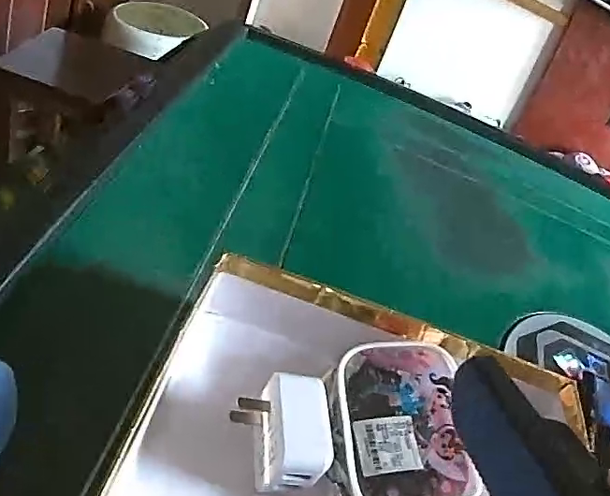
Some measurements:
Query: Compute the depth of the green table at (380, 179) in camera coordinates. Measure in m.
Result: Depth: 0.512 m.
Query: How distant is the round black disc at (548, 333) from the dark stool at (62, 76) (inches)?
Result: Somewhere around 37.2 in.
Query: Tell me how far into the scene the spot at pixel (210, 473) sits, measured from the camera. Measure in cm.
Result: The spot at pixel (210, 473) sits about 24.6 cm away.
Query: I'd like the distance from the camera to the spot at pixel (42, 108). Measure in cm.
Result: 97.7 cm or so.
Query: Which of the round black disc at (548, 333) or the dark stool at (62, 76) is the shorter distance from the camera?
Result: Closer: the round black disc
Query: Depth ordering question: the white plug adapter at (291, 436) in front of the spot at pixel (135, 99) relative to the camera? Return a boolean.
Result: true
